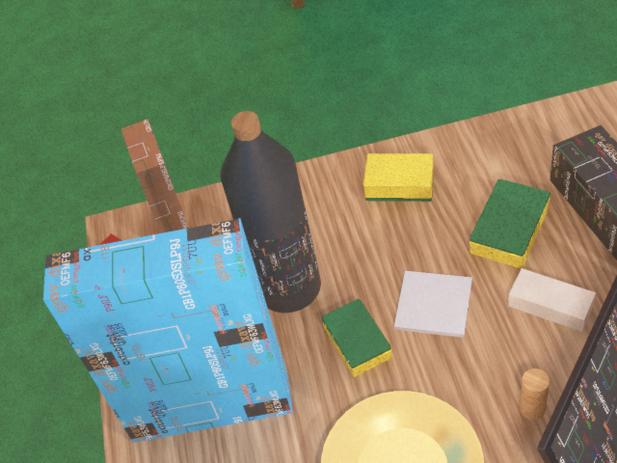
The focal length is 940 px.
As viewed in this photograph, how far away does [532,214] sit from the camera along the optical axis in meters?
1.235

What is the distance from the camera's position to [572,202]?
126.8 centimetres

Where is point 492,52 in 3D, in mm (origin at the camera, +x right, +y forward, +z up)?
(501, 2560, 488)

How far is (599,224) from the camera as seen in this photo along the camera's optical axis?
121.8 cm

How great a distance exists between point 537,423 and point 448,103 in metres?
1.487

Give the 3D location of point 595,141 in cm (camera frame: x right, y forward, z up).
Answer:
(38.1, 124.7, 12.0)

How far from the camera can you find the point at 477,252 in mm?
1239

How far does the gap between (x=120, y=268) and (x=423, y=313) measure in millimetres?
437

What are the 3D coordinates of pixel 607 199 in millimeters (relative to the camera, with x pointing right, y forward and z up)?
(377, 1184, 41)

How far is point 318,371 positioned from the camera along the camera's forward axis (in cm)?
117.0

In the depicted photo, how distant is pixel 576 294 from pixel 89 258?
0.596m

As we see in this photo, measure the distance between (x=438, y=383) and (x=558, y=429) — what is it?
271mm

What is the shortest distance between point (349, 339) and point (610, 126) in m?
0.517

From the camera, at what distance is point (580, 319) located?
113.7 cm

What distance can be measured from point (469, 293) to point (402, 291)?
8.6cm

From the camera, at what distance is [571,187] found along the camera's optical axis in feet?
4.112

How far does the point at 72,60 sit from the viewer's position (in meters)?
2.788

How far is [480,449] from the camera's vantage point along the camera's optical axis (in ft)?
3.463
